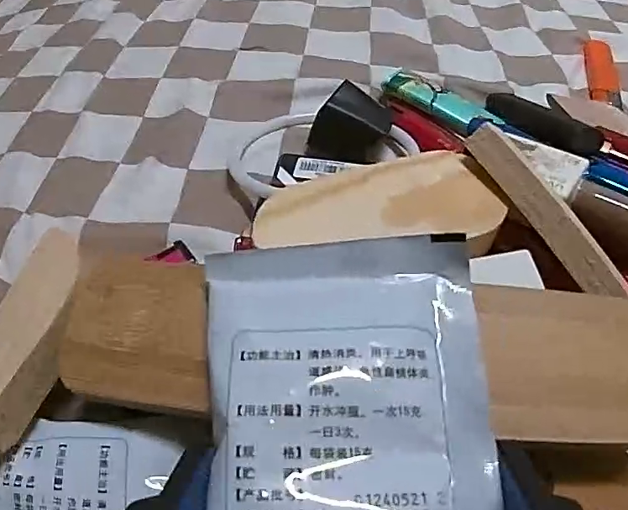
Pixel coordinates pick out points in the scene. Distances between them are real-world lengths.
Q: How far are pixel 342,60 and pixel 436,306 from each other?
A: 21.4 centimeters
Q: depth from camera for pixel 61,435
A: 12.8 centimeters
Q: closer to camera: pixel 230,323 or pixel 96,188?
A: pixel 230,323
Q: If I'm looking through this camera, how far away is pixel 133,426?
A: 13.0 centimeters
